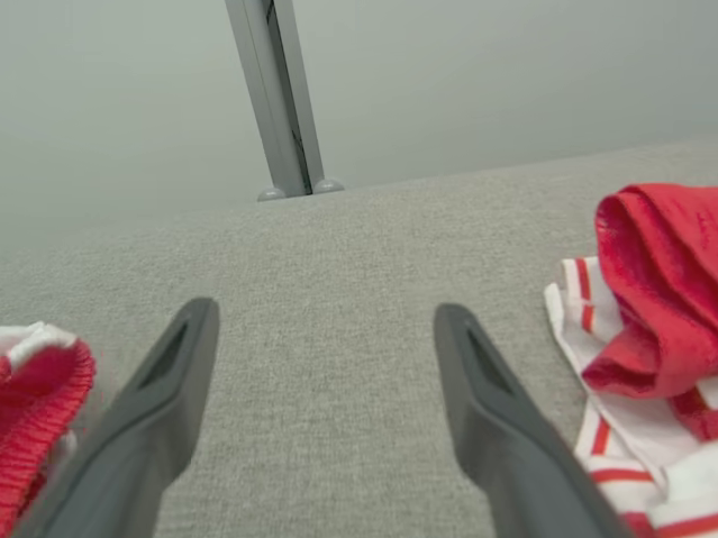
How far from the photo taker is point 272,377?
0.205m

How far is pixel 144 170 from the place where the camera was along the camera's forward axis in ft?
2.109

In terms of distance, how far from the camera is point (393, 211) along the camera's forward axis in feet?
1.048

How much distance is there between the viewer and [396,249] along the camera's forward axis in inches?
10.76

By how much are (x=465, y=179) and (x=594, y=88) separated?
0.318 meters

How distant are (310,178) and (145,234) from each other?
32.5cm

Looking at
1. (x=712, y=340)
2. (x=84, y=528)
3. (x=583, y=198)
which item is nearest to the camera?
(x=84, y=528)

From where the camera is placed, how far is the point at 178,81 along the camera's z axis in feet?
1.940

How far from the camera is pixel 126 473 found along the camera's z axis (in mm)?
68

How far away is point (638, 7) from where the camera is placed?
1.778 ft

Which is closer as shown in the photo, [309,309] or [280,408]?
[280,408]

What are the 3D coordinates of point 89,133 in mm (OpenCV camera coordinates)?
(-312, -158, 620)

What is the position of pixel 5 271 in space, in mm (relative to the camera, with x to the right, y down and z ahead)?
(-220, 1, 328)

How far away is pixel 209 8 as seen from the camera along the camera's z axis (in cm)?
55.5

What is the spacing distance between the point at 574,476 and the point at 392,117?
57.2 centimetres

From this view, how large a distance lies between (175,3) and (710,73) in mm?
546

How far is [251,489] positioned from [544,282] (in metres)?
0.143

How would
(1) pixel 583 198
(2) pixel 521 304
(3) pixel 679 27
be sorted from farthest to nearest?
1. (3) pixel 679 27
2. (1) pixel 583 198
3. (2) pixel 521 304

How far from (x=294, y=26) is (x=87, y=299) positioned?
0.398 m

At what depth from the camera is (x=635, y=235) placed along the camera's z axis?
0.174 metres

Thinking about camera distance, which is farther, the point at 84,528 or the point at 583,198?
the point at 583,198

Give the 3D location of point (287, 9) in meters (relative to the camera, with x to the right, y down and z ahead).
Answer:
(-0.073, -0.262, 0.556)

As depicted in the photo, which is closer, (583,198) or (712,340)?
(712,340)
